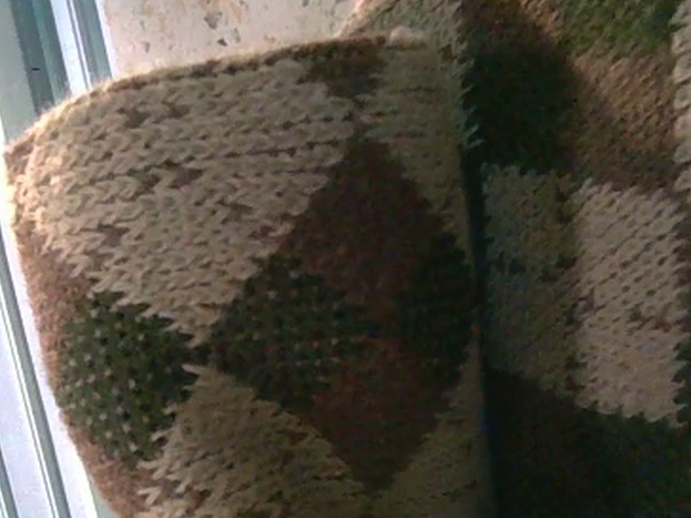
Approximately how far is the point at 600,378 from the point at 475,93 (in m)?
0.034

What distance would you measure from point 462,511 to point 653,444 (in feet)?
0.069

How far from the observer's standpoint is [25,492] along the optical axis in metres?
0.188

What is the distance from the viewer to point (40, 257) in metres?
0.065

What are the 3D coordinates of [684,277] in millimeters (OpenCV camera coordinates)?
(32, 2, 74)

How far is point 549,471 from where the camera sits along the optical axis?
0.282ft

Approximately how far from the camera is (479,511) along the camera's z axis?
84mm

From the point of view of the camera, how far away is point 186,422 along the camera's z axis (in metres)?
0.063

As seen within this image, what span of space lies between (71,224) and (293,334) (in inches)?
0.85

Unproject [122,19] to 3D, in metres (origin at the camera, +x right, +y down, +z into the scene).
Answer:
(-0.039, -0.042, 0.131)

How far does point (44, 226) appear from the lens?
0.065 metres

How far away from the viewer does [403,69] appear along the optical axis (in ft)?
0.229

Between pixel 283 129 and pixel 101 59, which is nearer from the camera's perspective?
pixel 283 129

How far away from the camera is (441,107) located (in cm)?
7.5

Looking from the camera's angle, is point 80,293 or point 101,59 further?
point 101,59

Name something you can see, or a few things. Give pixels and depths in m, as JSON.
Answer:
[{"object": "argyle sock", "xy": [276, 329], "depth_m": 0.065}]
